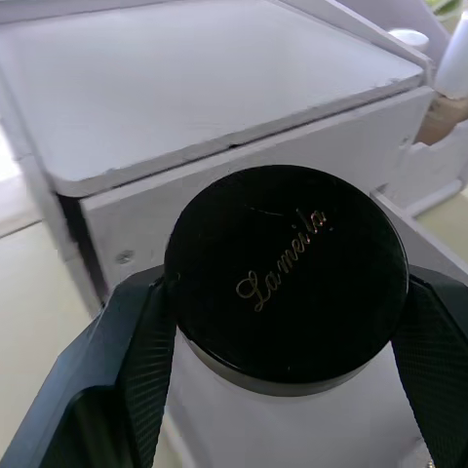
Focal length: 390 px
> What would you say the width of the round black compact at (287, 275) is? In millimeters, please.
49 mm
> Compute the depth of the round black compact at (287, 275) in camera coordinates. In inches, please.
3.1 in
